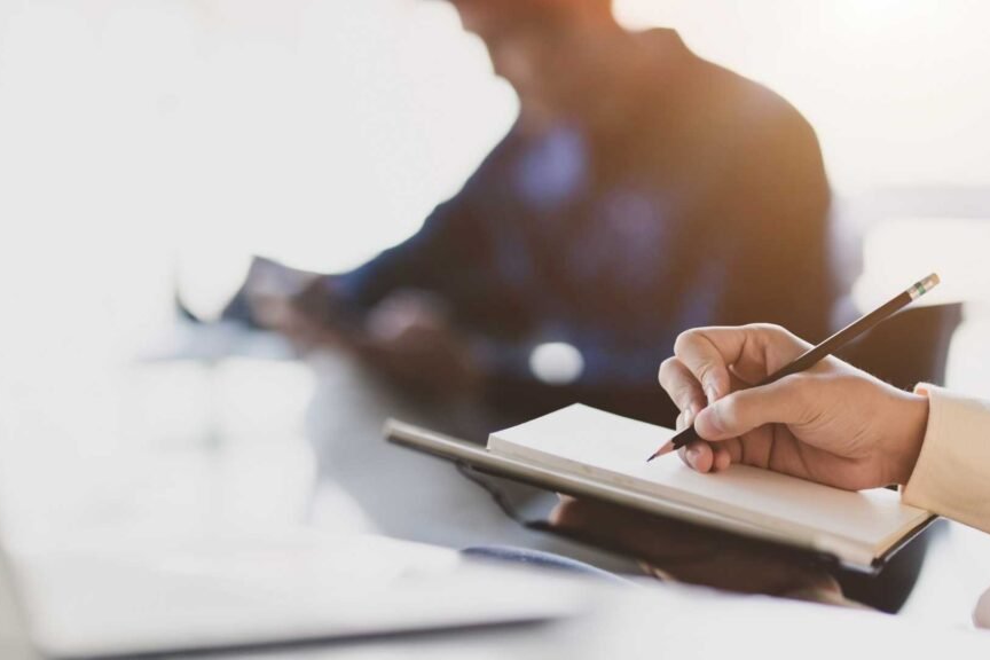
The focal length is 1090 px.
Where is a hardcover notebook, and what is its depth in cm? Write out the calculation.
Location: (678, 488)
Opposite edges: (392, 423), (918, 531)
Apparent span = sqrt((918 - 392)^2 + (531 - 423)^2) = 537 px
Real span ≈ 21.7 cm
Distance = focal length * real span / apparent span = 1090 * 21.7 / 537 = 44.0 cm
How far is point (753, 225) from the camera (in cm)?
51.5
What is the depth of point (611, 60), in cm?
52.5
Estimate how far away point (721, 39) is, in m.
0.50
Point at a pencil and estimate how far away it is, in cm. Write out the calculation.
Location: (822, 350)
Opposite edges: (649, 461), (940, 277)
Apparent span = sqrt((940 - 649)^2 + (461 - 277)^2) = 344 px
Real span ≈ 14.6 cm
Distance = focal length * real span / apparent span = 1090 * 14.6 / 344 = 46.3 cm
